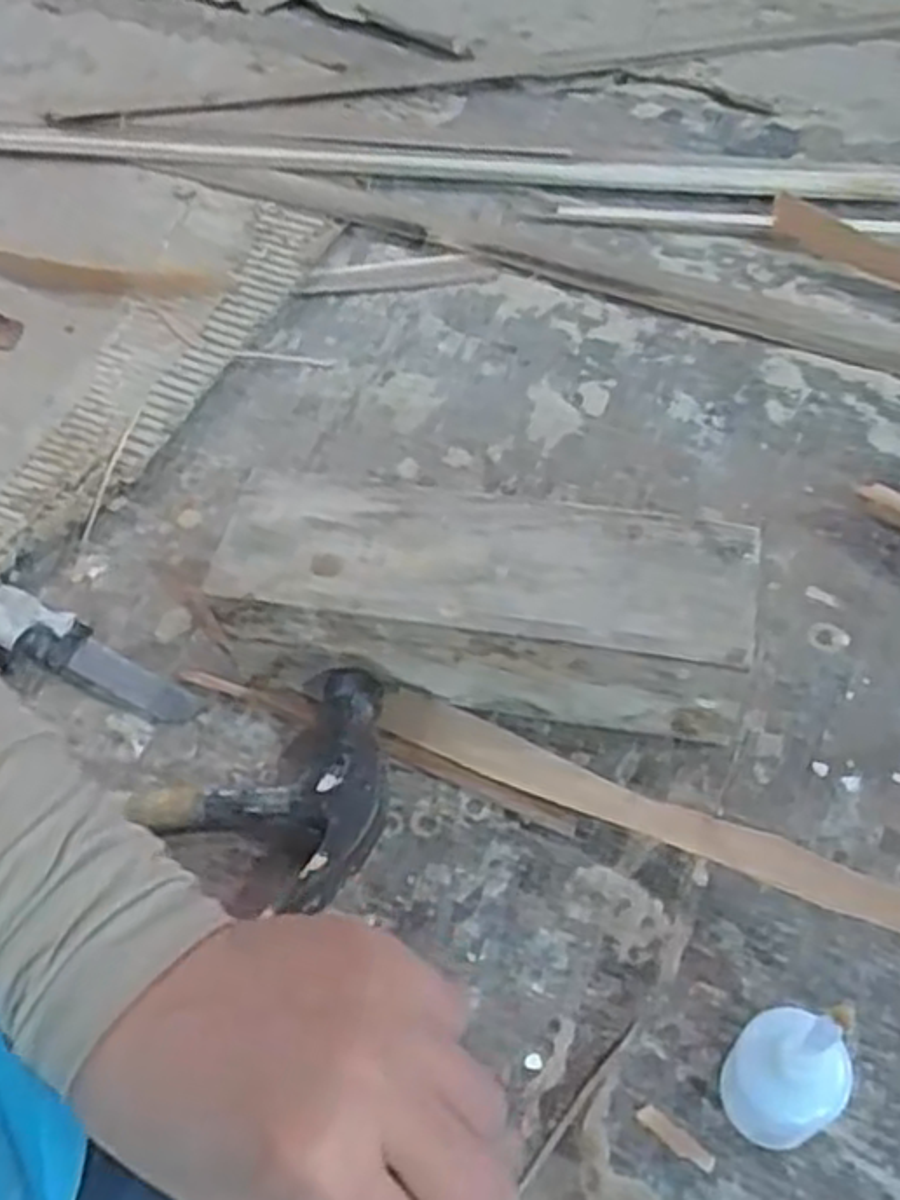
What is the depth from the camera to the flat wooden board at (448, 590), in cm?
41.7
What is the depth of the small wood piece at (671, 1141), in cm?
33.6
